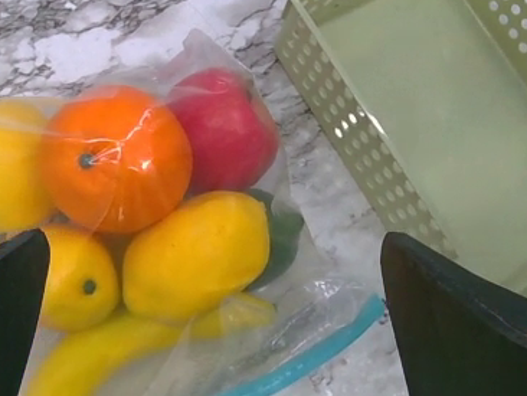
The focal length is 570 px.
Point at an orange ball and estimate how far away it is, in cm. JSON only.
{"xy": [114, 160], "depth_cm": 25.9}
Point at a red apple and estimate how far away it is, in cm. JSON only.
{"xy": [225, 130], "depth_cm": 31.3}
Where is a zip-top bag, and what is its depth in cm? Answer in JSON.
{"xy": [272, 317], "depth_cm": 38.5}
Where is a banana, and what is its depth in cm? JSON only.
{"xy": [84, 382], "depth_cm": 30.4}
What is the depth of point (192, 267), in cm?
27.7
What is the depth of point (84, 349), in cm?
30.4
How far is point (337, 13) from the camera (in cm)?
46.9
